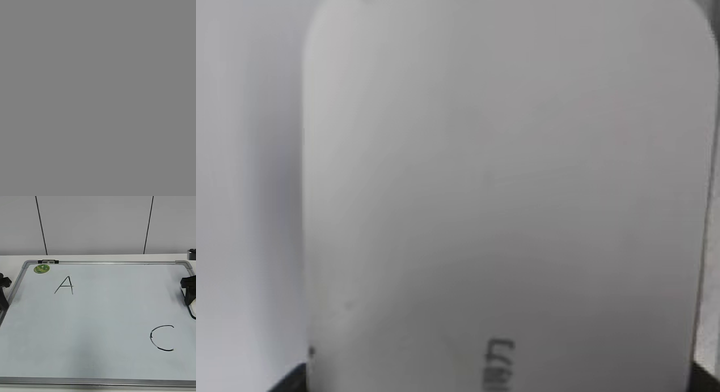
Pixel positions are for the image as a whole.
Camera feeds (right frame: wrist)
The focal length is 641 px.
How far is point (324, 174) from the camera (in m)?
0.10
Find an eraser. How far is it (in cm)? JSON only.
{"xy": [508, 279], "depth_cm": 9.8}
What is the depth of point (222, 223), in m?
0.13
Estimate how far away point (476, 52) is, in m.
0.09
